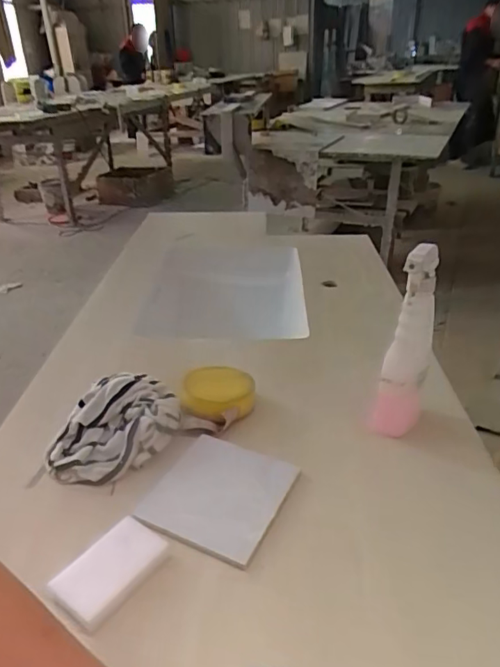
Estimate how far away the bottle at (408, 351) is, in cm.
61.8
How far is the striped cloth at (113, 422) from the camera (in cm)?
66.5
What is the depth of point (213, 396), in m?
0.708
